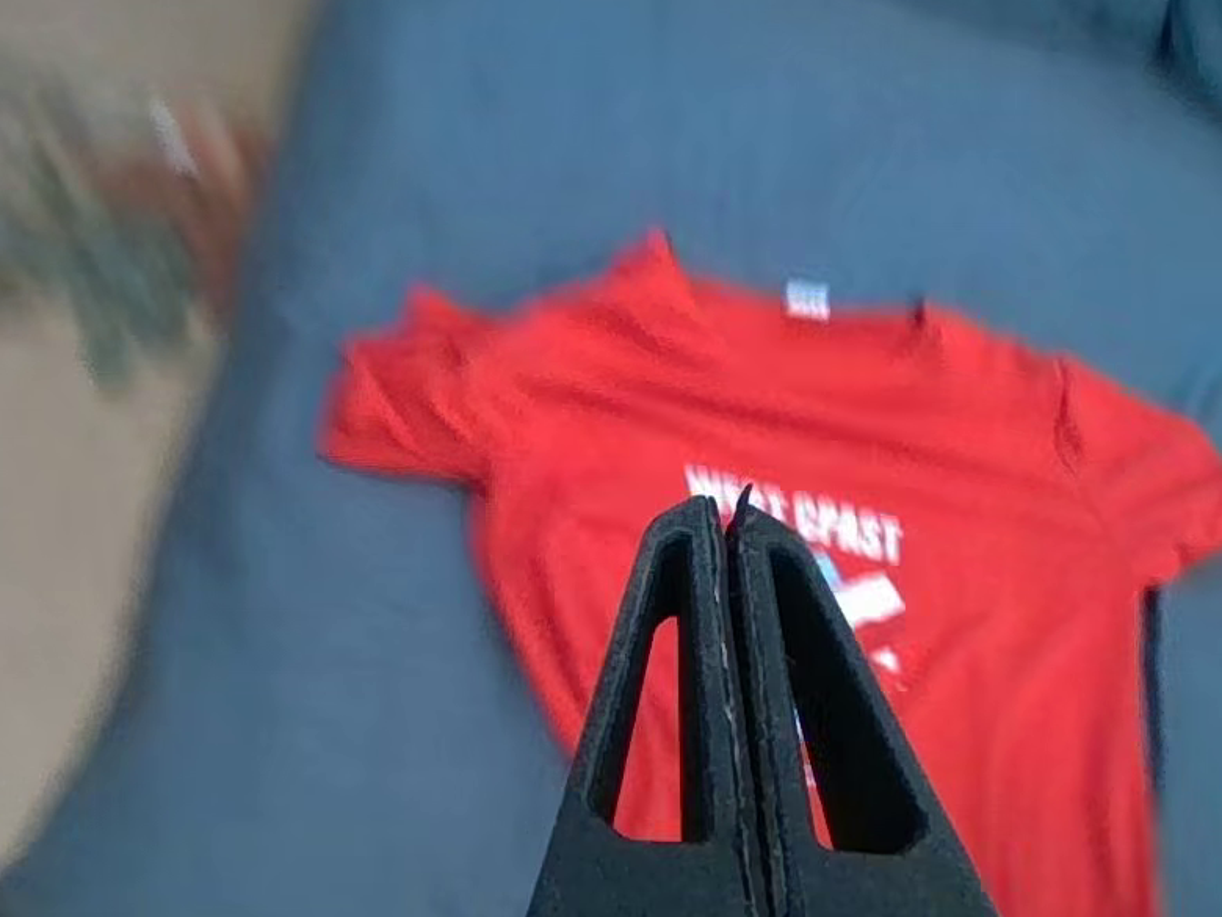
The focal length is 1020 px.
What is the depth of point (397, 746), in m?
0.45
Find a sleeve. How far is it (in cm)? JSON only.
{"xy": [1169, 492], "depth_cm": 65.9}
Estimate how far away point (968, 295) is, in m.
0.72
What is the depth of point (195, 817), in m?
0.42
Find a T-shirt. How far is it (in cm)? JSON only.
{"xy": [995, 492], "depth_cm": 63.3}
